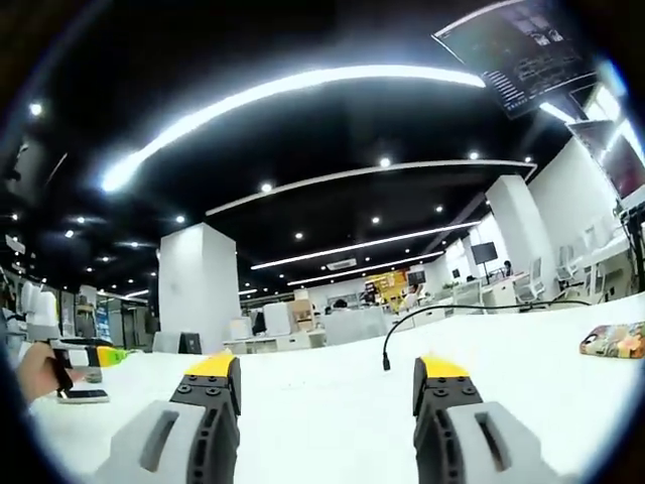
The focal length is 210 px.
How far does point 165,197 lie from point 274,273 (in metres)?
3.413

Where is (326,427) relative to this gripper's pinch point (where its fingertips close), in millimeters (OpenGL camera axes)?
(-11, -182, -99)

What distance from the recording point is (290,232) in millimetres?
4435

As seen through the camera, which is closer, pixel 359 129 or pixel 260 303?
pixel 359 129

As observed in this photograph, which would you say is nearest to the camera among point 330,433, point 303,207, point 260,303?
point 330,433

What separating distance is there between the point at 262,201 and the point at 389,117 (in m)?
2.293

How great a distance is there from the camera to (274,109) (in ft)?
5.829

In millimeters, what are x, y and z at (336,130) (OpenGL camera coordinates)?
(118, 1483, -2194)

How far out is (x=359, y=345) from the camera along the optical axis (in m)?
0.875

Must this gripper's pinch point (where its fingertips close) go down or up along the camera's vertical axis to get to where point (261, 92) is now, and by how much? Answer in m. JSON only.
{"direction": "up", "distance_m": 1.298}

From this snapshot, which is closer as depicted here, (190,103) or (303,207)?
(190,103)

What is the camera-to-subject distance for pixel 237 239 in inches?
166.99

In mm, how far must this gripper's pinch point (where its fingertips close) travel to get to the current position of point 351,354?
665

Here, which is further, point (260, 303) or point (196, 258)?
point (260, 303)

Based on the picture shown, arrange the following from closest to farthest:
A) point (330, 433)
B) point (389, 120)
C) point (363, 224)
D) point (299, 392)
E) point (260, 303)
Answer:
point (330, 433) < point (299, 392) < point (389, 120) < point (363, 224) < point (260, 303)

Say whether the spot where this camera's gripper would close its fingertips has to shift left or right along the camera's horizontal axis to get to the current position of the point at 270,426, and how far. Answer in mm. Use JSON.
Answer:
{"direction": "left", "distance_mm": 96}

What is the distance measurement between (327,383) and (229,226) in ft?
12.702

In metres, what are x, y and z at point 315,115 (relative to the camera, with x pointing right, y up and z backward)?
(-0.110, 1.529, -1.940)

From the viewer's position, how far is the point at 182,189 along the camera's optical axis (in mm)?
2503

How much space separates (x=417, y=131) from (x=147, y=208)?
14.050 ft

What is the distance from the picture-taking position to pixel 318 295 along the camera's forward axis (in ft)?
17.572

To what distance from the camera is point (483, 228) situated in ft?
15.920

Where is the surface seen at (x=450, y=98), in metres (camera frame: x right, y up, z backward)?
(1.464, 1.858, -1.648)

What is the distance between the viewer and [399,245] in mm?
5290

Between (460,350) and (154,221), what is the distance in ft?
14.333

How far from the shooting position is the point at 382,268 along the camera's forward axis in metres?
5.352

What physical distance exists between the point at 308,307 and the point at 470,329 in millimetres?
2726
